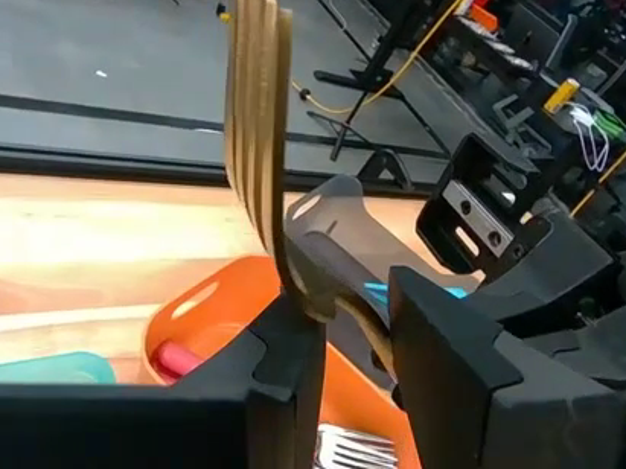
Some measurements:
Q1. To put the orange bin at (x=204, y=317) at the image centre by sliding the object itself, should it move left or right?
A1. right

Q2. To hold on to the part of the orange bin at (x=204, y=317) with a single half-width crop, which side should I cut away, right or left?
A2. right

